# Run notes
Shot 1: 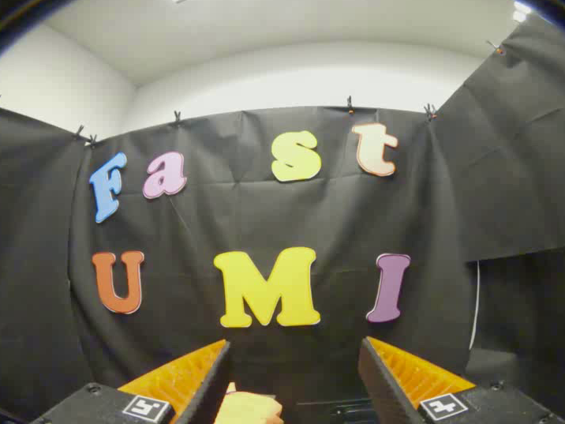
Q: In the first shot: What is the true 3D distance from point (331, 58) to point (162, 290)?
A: around 1839mm
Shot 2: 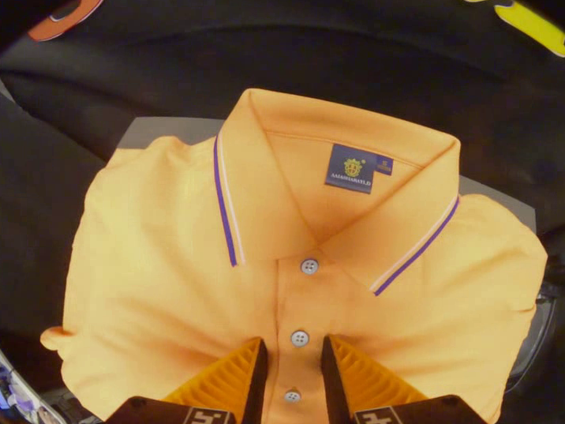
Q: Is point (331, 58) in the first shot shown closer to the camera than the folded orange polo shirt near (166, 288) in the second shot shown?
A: no
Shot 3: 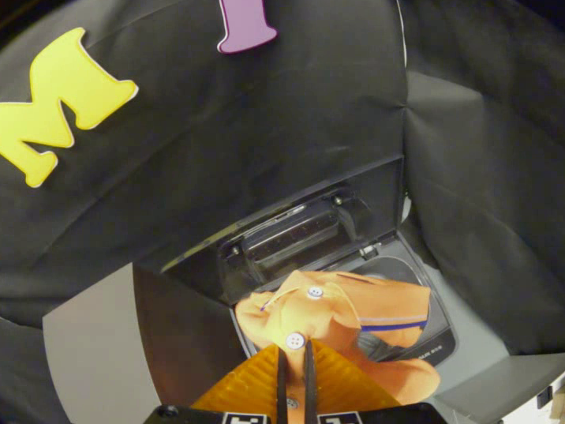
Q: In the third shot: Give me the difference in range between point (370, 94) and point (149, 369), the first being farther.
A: around 357mm
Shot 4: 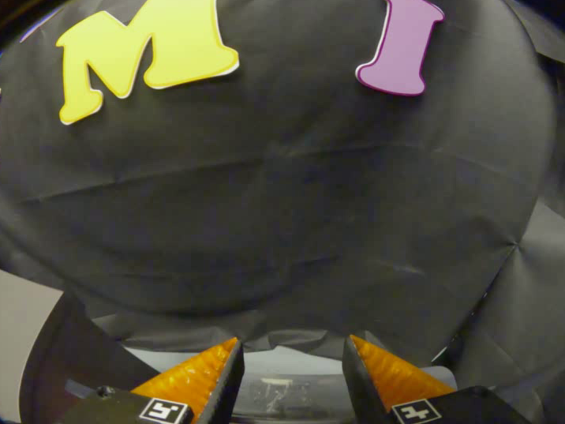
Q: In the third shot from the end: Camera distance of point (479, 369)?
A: around 97mm
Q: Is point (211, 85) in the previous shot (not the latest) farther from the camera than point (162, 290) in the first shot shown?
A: no
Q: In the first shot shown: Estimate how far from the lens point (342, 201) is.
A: around 913mm
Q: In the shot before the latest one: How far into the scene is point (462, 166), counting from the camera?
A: around 517mm
